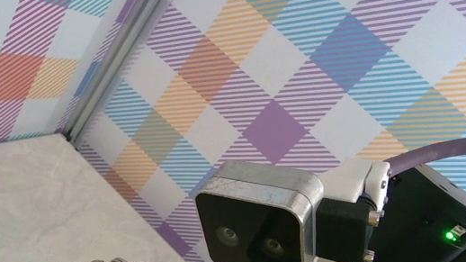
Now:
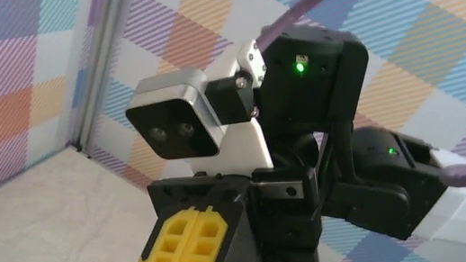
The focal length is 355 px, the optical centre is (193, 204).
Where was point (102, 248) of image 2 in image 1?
[66, 238]
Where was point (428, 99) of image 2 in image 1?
hidden
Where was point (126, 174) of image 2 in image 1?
[107, 177]
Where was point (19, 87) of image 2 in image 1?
[31, 53]
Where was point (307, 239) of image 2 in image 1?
moved
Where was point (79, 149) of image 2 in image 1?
[68, 139]
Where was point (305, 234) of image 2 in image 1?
moved
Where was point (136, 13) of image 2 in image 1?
[165, 25]
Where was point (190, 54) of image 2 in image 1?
[205, 77]
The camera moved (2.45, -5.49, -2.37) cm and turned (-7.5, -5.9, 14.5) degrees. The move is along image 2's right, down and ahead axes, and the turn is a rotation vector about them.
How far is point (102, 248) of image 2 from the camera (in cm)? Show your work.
Same point in image 1: (66, 238)
Lens distortion: small
Corrected for the turn = (66, 238) rotated by (7.5, 5.9, -14.5) degrees = (113, 217)
Disparity in y = 217 - 248 = -31 px
Pixels from centre = 217 - 204 = 13 px
Depth = (focal length * move down - pixels from centre * move ahead) / disparity = (355 * (-5.49) - 13 * (-2.37)) / (-31) = (-1948.95 - (-30.81)) / (-31) = -1918.14 / (-31) = 61.9 cm
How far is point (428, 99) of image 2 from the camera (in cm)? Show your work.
Same point in image 1: hidden, so can't triangulate
Estimated depth ~ 55.9 cm
